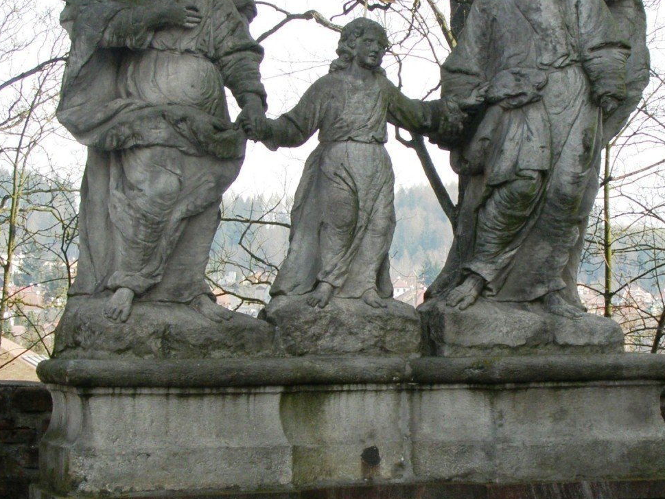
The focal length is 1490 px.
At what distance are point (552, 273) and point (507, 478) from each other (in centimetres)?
89

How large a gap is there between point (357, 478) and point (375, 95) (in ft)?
4.89

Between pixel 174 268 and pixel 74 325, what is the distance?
1.42ft

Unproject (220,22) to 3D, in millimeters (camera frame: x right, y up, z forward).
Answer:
(-432, 874, 5833)

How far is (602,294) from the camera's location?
1421 centimetres

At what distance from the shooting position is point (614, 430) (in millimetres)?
5727

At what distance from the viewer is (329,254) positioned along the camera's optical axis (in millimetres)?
5717

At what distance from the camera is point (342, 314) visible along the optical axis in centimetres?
564

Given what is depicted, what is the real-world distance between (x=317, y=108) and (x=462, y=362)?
1.14 meters

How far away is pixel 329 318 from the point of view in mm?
5621

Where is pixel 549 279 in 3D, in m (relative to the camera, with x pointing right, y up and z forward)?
(0.87, -0.12, 5.97)

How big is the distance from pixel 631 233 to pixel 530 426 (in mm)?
9733

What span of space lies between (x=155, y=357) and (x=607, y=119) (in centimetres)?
214

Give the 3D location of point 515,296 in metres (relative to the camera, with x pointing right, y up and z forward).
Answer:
(0.73, -0.19, 5.97)

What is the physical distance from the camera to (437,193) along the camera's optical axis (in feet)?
42.2

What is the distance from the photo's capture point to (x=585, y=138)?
5.96m

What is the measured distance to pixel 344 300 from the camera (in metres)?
5.70

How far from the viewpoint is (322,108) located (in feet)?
19.1
